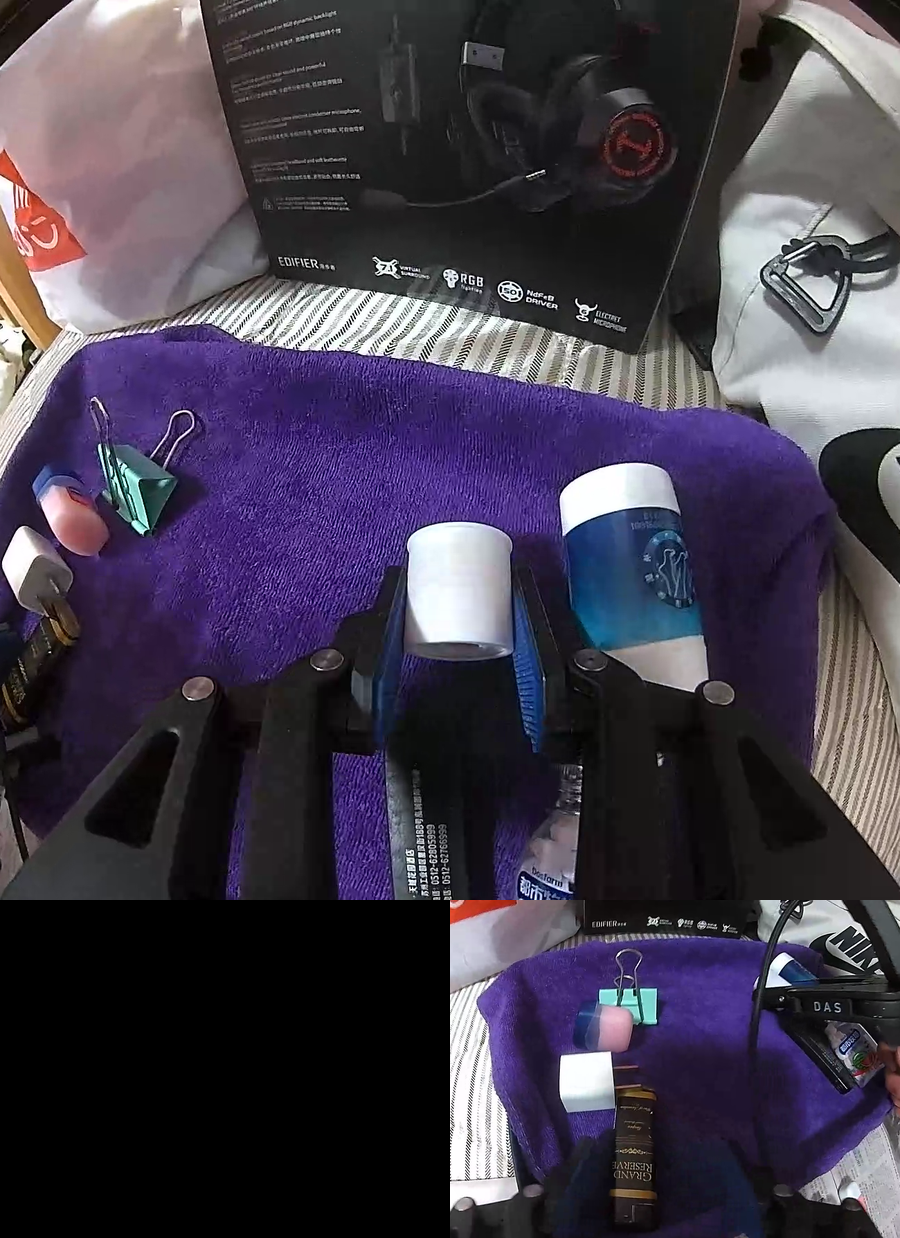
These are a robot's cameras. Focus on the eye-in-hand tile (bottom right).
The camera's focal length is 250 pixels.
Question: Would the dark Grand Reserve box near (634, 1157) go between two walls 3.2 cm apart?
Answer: Yes

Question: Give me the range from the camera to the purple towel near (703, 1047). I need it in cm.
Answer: 17.9 cm

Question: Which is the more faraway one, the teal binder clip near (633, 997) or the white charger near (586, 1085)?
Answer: The teal binder clip

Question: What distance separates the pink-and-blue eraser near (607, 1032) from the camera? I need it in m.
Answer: 0.145 m

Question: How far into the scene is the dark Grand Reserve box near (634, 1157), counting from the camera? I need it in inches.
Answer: 4.7 in

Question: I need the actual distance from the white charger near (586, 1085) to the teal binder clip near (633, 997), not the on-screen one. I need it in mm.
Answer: 79 mm

